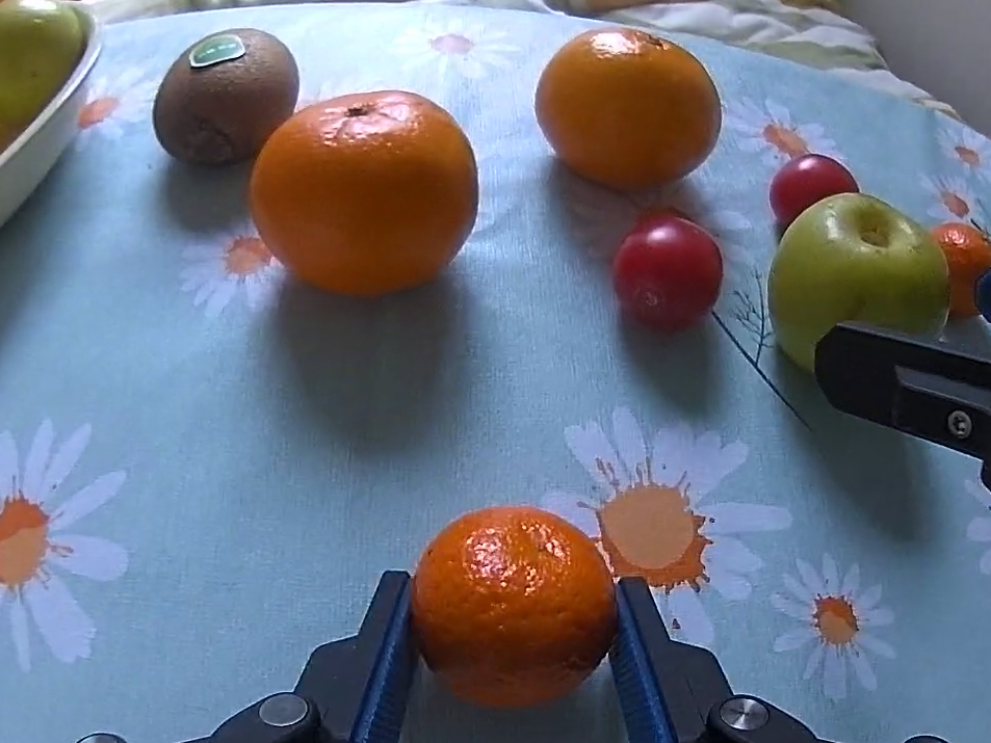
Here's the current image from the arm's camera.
Q: Judging by the image, how wide do you think the small red fruit seen at (667, 264) is? Round it.
A: 0.03 meters.
Q: how far away is the small red fruit seen at (667, 264) from the camera in this shot
(a) 0.15 meters (b) 0.08 meters (c) 0.28 meters (d) 0.05 meters
A: a
Q: If I'm looking through this camera, how far away is the kiwi?
(a) 0.73 meters (b) 0.34 meters (c) 1.56 meters (d) 0.16 meters
A: d
